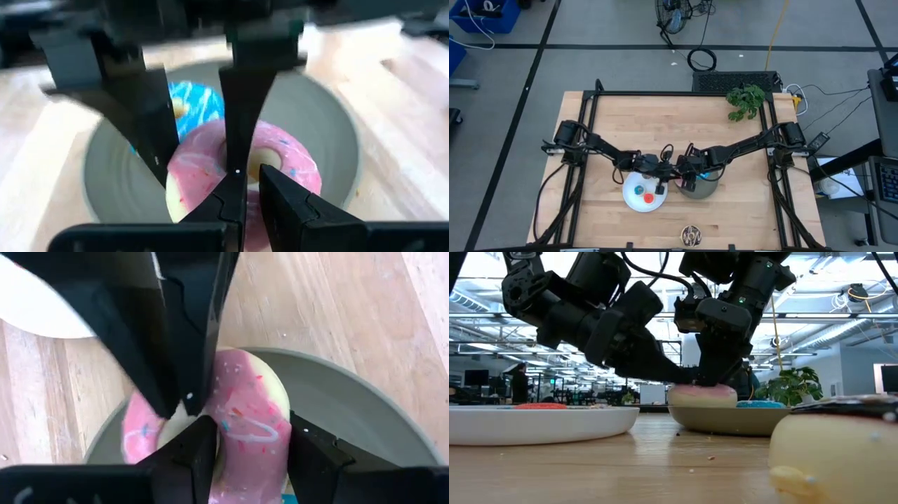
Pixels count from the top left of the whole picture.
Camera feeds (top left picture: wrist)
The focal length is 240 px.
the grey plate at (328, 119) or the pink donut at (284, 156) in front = The pink donut.
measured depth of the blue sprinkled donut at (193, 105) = 0.195 meters.
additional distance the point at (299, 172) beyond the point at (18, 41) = 0.026 meters.
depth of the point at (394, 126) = 0.204 meters.
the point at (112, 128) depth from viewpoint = 0.203 meters.
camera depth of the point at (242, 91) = 0.098 meters.
